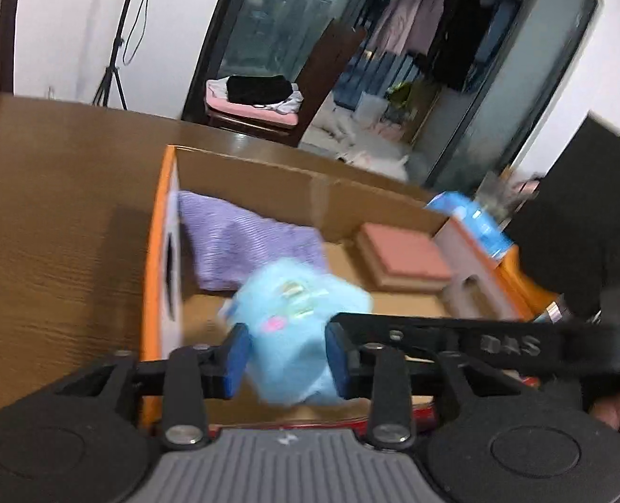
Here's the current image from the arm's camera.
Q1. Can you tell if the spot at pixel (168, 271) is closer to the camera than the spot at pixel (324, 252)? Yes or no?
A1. Yes

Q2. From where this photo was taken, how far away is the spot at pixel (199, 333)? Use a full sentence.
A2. The camera sees the spot at pixel (199, 333) at a depth of 22.3 centimetres.

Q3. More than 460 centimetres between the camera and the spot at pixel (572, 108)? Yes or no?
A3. No

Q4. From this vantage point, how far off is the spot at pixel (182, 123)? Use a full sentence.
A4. Looking through the camera, the spot at pixel (182, 123) is about 44.5 centimetres away.

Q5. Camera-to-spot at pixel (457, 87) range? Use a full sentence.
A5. The image puts the spot at pixel (457, 87) at a depth of 286.4 centimetres.

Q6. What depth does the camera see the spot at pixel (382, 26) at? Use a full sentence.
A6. Relative to the camera, the spot at pixel (382, 26) sits at a depth of 255.7 centimetres.

